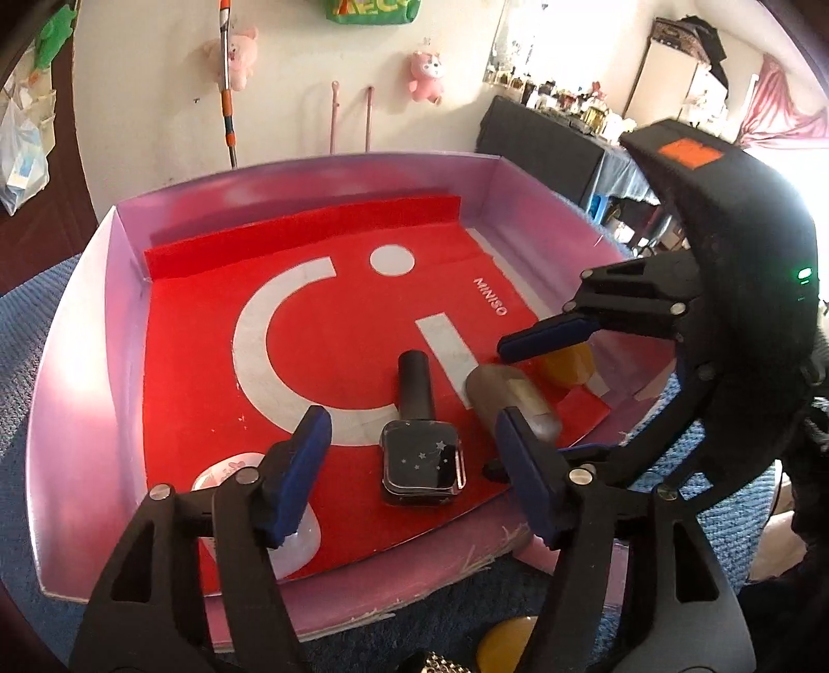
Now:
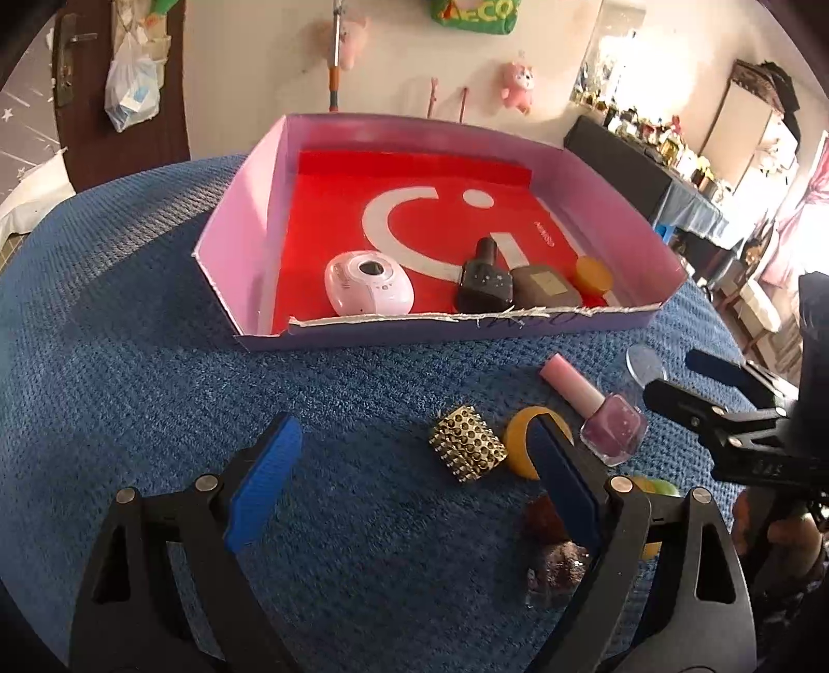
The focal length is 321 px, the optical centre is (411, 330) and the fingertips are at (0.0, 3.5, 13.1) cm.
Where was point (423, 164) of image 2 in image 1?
[315, 224]
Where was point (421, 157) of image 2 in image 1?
[311, 214]
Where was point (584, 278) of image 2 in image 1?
[558, 378]
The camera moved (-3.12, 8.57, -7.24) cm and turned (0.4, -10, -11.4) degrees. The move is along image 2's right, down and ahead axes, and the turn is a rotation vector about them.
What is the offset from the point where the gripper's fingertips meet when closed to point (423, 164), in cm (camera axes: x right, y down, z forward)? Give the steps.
Match in image 1: (315, 224)
Lens distortion: too large to triangulate
Depth: about 29.6 cm
Right of the camera: about 1.2 cm
Down from the camera: about -17.0 cm
Offset = (right, down, depth) - fingertips = (1.2, -17.0, 29.6) - (0.0, 3.5, 13.1) = (1.2, -20.5, 16.5) cm
Between the fingers? no
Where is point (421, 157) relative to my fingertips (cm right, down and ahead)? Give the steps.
Match in image 1: (311, 214)
Lens distortion: too large to triangulate
Depth: about 28.9 cm
Right of the camera: about 1.0 cm
Down from the camera: about -17.5 cm
Offset = (right, down, depth) - fingertips = (1.0, -17.5, 28.9) - (0.0, 3.5, 13.1) = (1.0, -21.0, 15.8) cm
Between the fingers? no
